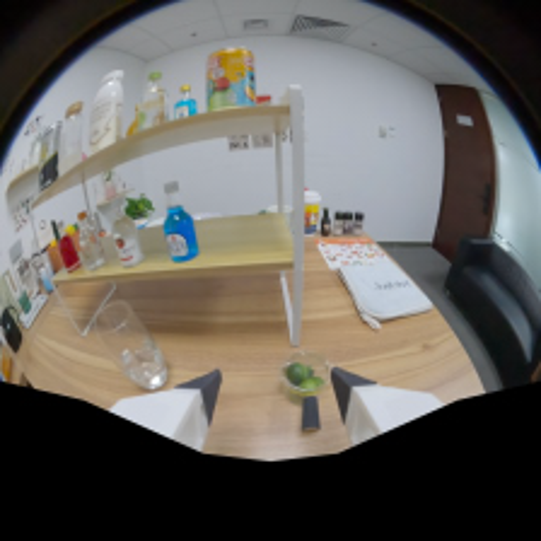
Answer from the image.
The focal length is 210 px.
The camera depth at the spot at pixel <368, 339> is 325 mm.
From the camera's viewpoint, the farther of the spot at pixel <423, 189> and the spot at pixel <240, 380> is the spot at pixel <423, 189>.
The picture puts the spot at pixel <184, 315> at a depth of 399 mm.
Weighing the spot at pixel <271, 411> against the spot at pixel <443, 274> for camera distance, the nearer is the spot at pixel <271, 411>.
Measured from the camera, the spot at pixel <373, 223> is 2152 mm away.
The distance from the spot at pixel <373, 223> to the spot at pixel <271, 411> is 2360 mm.
